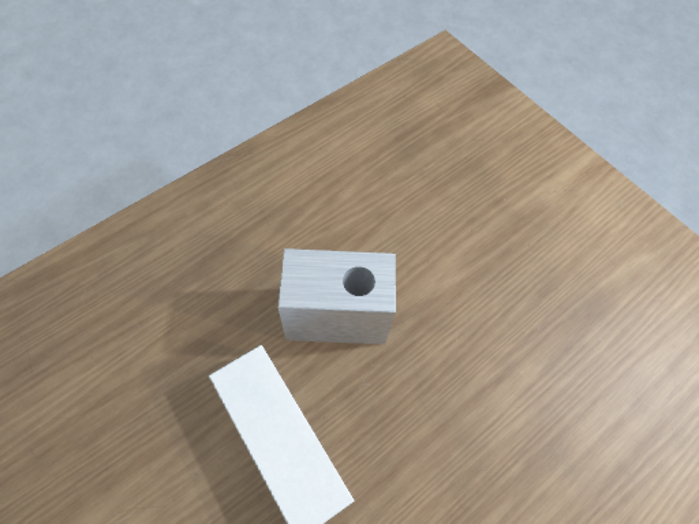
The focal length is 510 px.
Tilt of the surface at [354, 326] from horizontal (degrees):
90 deg
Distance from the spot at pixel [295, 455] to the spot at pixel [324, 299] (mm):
100 mm
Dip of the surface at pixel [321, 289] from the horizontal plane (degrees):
0 deg
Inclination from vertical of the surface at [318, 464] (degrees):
90 deg
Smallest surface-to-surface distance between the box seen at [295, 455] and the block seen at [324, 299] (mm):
19 mm
